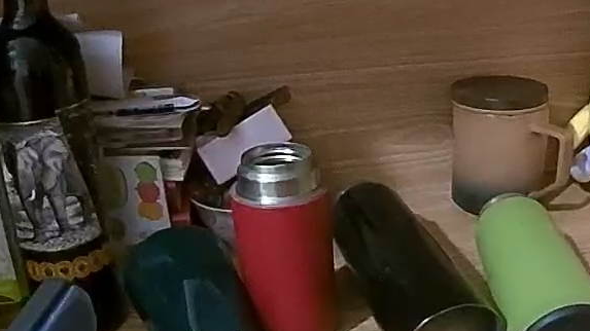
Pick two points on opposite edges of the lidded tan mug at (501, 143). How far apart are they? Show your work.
True size: about 9.7 cm
Endpoints: (452, 145), (558, 142)
Size in pixels = sqrt((558 - 452)^2 + (145 - 142)^2) = 106 px
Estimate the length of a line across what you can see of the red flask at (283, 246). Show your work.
True size: about 5.9 cm
Endpoints: (235, 251), (332, 242)
Size in pixels = sqrt((332 - 235)^2 + (251 - 242)^2) = 97 px
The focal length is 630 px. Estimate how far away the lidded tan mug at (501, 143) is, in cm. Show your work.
Distance from the camera = focal length * true size / size in pixels = 630 * 9.7 / 106 = 57.7 cm
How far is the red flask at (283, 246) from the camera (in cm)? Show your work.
Distance from the camera = focal length * true size / size in pixels = 630 * 5.9 / 97 = 38.3 cm
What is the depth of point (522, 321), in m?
0.329
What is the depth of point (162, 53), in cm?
55.2
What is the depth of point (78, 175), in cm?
37.4
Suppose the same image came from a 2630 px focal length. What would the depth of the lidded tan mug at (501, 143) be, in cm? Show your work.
Distance from the camera = focal length * true size / size in pixels = 2630 * 9.7 / 106 = 240.7 cm
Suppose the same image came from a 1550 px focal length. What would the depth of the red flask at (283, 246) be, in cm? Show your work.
Distance from the camera = focal length * true size / size in pixels = 1550 * 5.9 / 97 = 94.3 cm
